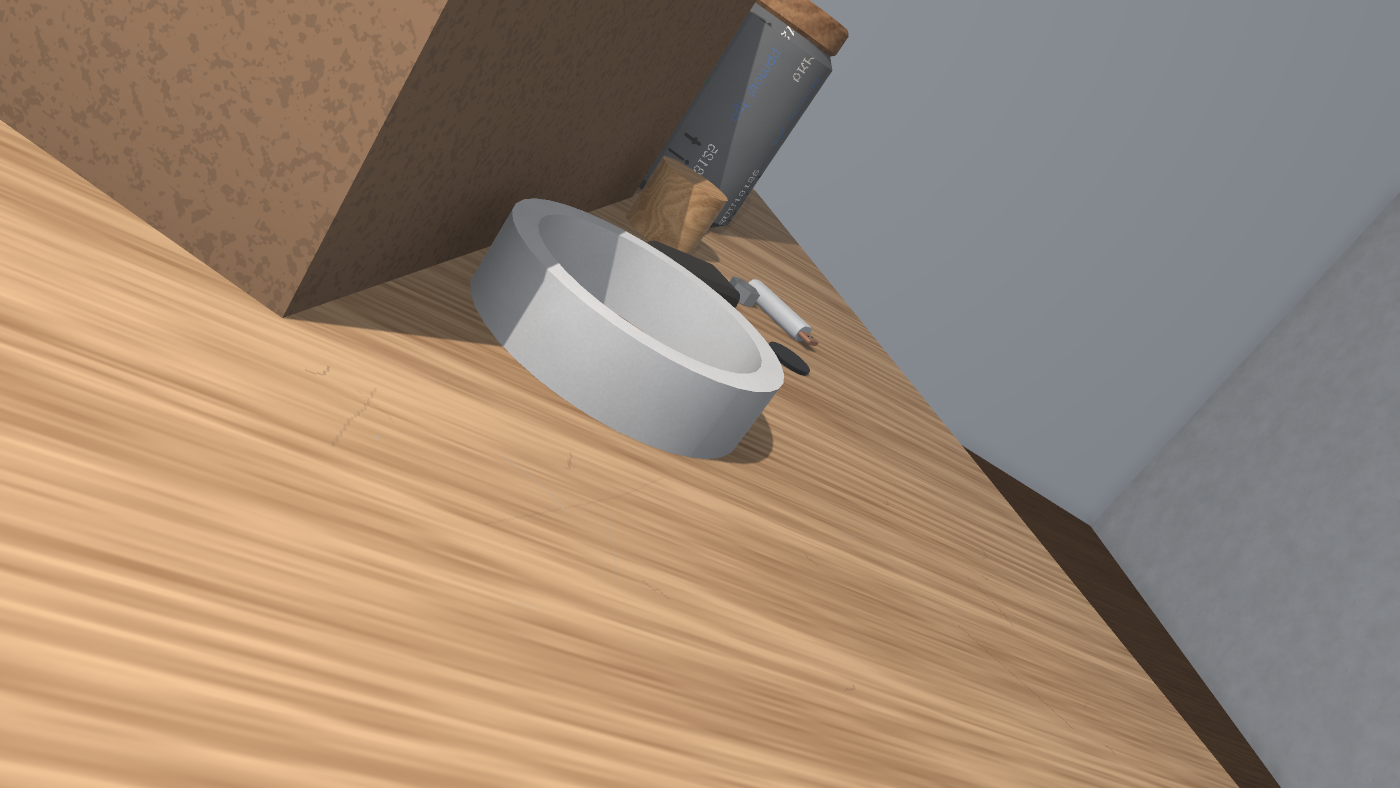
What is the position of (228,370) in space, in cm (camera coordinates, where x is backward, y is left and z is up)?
(-18.1, 8.5, 0.4)

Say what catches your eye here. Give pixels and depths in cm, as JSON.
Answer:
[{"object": "coin", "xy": [790, 359], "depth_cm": 40.6}]

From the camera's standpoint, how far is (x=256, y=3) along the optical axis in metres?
0.189

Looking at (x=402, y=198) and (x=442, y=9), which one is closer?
(x=442, y=9)

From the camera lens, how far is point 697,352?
1.070 ft

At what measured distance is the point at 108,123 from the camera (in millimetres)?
201

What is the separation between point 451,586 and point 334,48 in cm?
10.4

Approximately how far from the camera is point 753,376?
0.278 metres

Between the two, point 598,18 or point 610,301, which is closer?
point 598,18

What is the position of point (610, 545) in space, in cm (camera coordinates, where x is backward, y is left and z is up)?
(-20.9, 1.9, -3.2)

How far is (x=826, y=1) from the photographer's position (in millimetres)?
3036

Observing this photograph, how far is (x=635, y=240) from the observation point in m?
0.325

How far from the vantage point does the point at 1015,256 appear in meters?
3.365

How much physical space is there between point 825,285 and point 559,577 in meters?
0.436

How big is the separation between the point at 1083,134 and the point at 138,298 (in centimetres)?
340.5

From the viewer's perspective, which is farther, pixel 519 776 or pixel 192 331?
pixel 192 331

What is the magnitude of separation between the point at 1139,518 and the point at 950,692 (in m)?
3.677

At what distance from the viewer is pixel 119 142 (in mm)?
202
